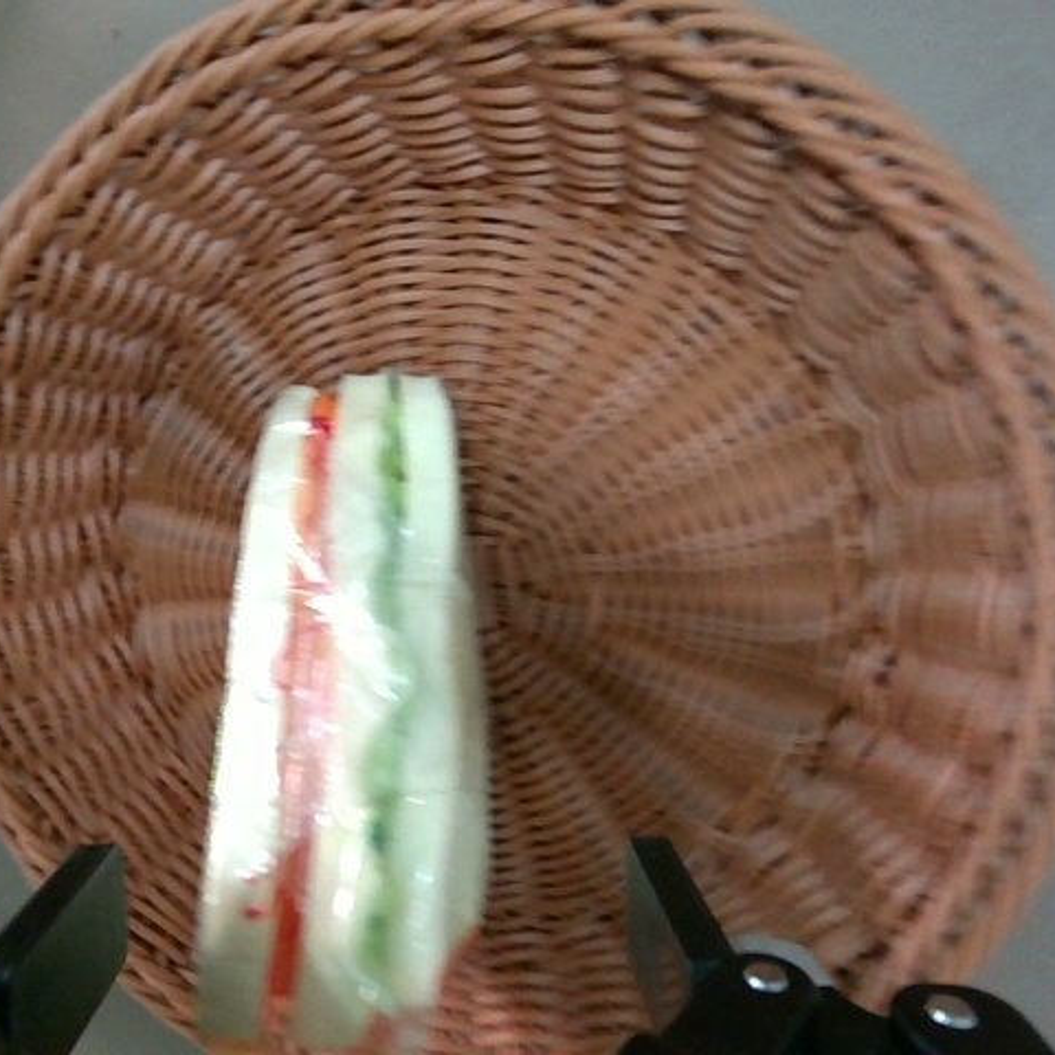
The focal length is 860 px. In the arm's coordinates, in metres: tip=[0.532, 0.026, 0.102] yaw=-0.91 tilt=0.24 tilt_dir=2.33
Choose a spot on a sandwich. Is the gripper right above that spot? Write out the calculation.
Sandwich: at (350, 726)
Spot straight below the gripper: (369, 813)
Gap right in the picture ≈ -0.006 m
Gap up in the picture ≈ 0.014 m
Picture right, in the arm's axes = (cos(yaw), sin(yaw)) = (cos(-0.91), sin(-0.91)) = (0.614, -0.790)
Picture up, in the arm's axes = (-sin(yaw), cos(yaw)) = (0.790, 0.614)
Move = gap right × picture right + gap up × picture up = -0.006 × (0.614, -0.790) + 0.014 × (0.790, 0.614) = (0.007, 0.013) m
Target = tip + move = (0.532, 0.026) + (0.007, 0.013) = (0.539, 0.039) m
Distance to move = √(0.007² + 0.013²) = 0.015 m
Lined up (within 0.02 m)? 0.015 < 0.02, so yes
